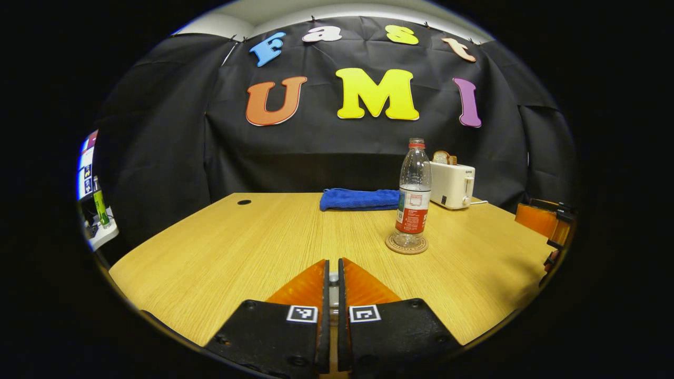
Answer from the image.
**Looking at this photo, what's the depth of the surface at <324, 307>, in cm?**
7.7

**How much further from the camera does the surface at <320, 237> appear to be than the surface at <383, 312>, in cm?**
28.1

**What's the z-distance of the wooden table at <263, 237> from the camera, in cm?**
33.4

**State how much farther from the camera the surface at <321, 100> is than the surface at <221, 246>. Report lengths in cm.**
35.1

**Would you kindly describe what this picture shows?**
A two-fingered gripper faces a wooden table holding a bottle, a folded blue cloth and a white toaster, with colourful letters on a black backdrop behind.

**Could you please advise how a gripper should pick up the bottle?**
Gently, around its middle, keeping it upright

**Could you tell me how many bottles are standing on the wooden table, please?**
Just one

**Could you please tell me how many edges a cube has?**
Twelve edges

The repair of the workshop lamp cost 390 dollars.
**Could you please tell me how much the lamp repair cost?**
The lamp repair cost 390 dollars.

